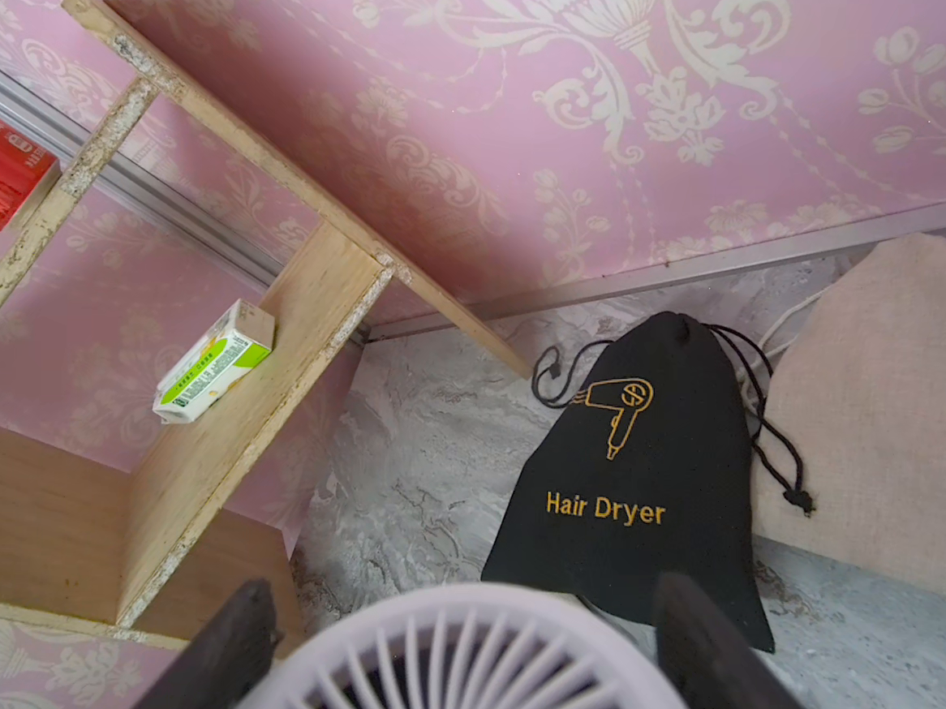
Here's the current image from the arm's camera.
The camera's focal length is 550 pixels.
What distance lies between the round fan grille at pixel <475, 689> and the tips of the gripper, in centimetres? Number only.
2.3

